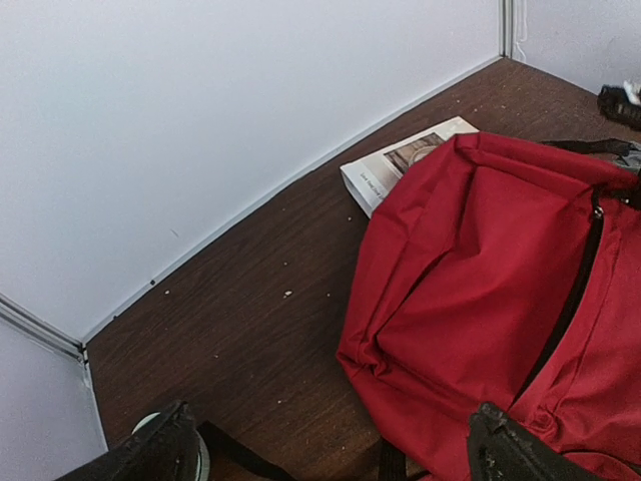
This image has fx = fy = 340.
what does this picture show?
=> a red fabric bag with a black zipper sits on a dark wooden surface in front of the gripper, with a book partly tucked behind it.
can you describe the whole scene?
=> a dark brown wood-look surface is boxed in by plain white panels with metal trim at the corners. a big red cloth bag takes up the right side, with a book poking out behind it and a pale round object at the bottom left. the black gripper fingers show along the bottom edge, along with some black straps.
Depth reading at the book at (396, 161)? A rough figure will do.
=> Depth: 464 mm.
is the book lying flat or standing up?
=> it's lying flat on the surface.
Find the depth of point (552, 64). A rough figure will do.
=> It's roughly 611 mm from the lens.
